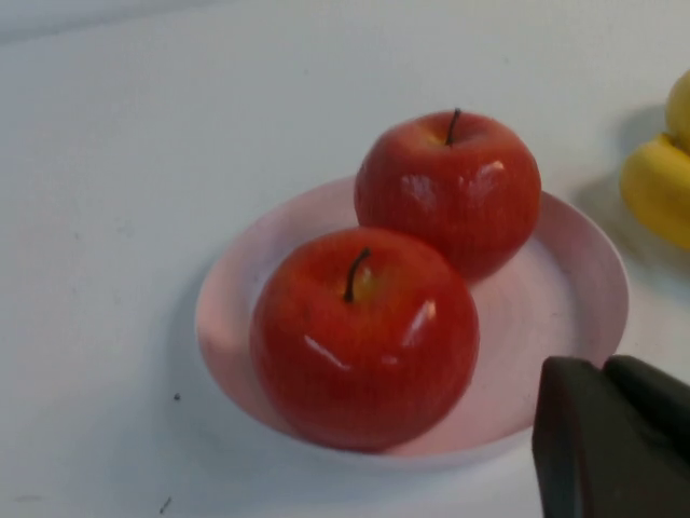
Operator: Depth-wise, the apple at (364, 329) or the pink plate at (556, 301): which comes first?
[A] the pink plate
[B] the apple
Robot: [B] the apple
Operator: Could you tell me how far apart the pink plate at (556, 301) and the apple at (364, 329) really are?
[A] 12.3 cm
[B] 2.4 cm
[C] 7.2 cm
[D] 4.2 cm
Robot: [A] 12.3 cm
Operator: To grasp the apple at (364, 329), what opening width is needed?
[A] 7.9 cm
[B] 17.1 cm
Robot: [A] 7.9 cm
